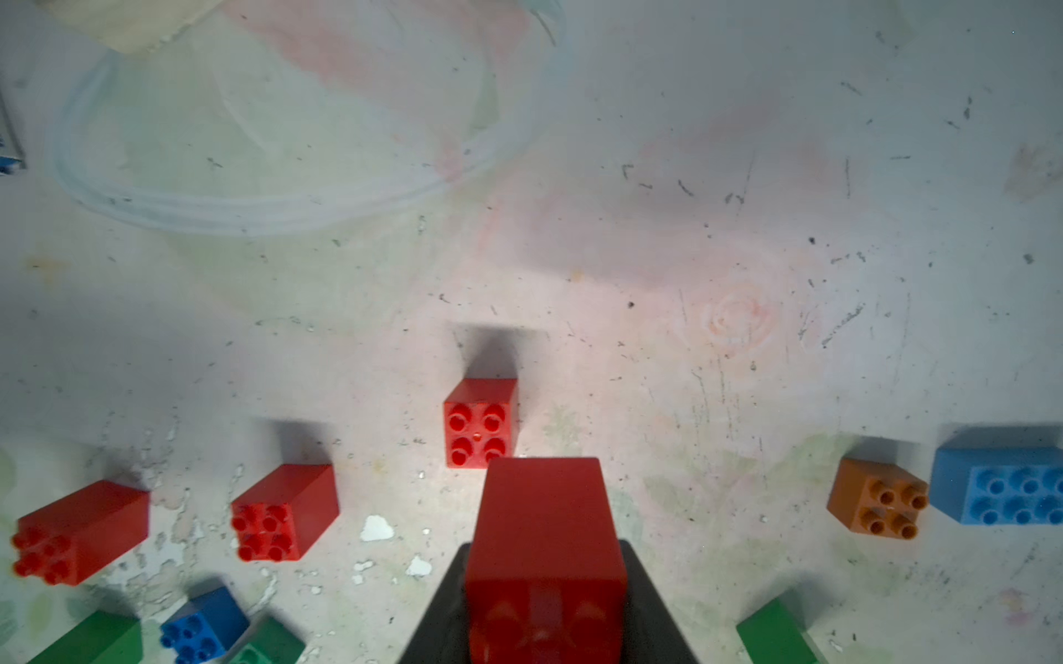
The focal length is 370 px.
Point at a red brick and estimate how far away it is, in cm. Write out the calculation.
Position in the image: (543, 535)
Endpoints: (468, 560), (623, 560)
Span in the image = 623 − 468 = 155 px
Physical span ≈ 3.0 cm
Distance = focal length × physical span / span in the image = 370 × 3.0 / 155 = 7.2 cm
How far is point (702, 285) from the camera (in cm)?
19.9
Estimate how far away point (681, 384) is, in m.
0.209
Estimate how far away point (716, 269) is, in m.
0.197
